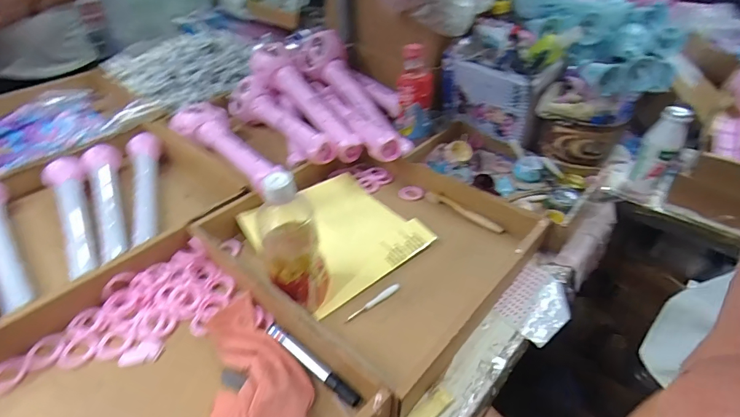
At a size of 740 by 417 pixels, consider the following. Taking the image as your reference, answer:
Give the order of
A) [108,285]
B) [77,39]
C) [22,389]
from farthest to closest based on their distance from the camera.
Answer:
[77,39]
[108,285]
[22,389]

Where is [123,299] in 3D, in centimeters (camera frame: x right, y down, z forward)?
(-30.9, 11.4, 50.9)

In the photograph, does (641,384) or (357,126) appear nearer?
(357,126)

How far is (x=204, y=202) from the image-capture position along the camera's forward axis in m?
0.68

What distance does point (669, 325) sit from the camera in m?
0.25

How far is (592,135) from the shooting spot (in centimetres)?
66.7

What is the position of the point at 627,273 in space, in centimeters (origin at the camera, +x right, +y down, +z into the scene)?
(54.8, 13.8, 86.2)

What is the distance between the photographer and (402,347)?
473 mm

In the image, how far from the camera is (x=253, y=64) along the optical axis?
82.2 cm

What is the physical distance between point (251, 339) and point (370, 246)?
0.21 meters

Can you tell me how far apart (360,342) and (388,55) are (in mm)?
577

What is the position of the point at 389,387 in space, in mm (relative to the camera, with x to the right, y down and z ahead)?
(19, 170, 385)

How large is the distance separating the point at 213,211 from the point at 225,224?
0.03m

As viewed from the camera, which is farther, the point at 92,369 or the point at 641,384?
the point at 641,384

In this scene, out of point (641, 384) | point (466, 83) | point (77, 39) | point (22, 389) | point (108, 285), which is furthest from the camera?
point (77, 39)

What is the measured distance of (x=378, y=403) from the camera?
370mm

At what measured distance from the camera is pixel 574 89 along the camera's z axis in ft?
2.22

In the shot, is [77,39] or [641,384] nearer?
[641,384]

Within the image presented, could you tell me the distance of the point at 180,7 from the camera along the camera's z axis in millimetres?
1595

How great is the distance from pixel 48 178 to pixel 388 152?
1.867 ft

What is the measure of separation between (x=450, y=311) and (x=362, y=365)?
0.496 feet

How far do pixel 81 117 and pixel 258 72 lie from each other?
0.39 meters

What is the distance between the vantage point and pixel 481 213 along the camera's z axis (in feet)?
2.08
